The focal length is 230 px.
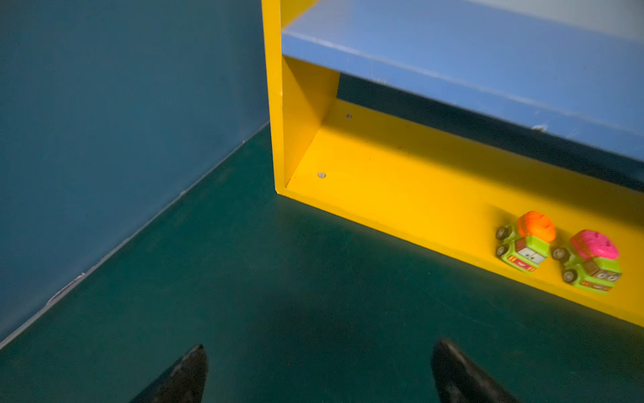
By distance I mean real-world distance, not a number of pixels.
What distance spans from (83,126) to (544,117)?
11.75 inches

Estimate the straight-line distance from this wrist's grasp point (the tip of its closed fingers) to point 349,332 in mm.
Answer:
98

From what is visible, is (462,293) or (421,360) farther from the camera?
(462,293)

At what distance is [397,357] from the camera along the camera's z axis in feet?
0.581

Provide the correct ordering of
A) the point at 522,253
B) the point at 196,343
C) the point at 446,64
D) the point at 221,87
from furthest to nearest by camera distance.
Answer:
the point at 221,87, the point at 522,253, the point at 196,343, the point at 446,64

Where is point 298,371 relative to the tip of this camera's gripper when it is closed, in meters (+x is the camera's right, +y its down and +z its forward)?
(-0.014, 0.054, 0.069)

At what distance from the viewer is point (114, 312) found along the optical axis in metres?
0.173

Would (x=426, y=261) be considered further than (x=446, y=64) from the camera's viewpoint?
Yes

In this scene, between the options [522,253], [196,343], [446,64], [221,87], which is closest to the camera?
[446,64]

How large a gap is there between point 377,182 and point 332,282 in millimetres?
121

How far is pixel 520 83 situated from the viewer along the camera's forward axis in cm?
13.0

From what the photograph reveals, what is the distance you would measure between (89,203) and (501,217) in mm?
401

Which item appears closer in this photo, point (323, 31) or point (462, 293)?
point (323, 31)

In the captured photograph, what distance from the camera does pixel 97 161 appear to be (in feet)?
0.605

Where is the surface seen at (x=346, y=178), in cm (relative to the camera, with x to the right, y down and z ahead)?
(3.3, -4.2, 25.6)

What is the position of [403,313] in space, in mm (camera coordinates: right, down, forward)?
(74, 77, 195)

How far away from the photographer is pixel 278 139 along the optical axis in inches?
7.66

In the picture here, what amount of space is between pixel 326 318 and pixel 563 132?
0.607 ft

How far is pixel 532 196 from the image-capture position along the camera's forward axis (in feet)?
0.895

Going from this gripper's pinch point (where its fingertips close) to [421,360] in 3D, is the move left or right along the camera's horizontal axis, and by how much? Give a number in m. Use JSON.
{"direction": "right", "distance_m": 0.082}

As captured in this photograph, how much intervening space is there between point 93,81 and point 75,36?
0.025 metres

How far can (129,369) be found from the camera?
156 millimetres

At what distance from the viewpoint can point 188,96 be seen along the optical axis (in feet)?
0.741

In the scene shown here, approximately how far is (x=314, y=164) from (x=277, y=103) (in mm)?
99

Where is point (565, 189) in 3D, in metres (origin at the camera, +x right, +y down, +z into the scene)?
(0.313, -0.035, 0.286)

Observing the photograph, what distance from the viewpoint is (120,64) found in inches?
6.76

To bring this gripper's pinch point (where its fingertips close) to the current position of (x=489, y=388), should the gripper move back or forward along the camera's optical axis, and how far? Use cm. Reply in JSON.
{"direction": "back", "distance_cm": 2.8}
